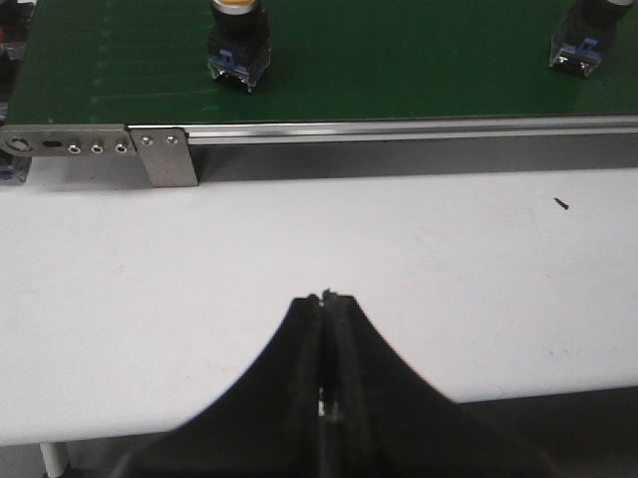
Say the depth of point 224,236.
0.356 m
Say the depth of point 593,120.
0.343 m
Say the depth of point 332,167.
0.391 m
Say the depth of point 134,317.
0.324 m
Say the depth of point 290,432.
0.065 m
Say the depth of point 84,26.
0.349 m
